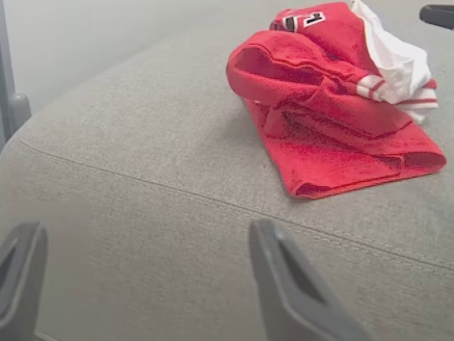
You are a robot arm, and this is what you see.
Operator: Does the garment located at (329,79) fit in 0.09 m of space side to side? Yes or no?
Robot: No.
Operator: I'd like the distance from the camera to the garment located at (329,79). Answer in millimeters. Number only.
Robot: 390
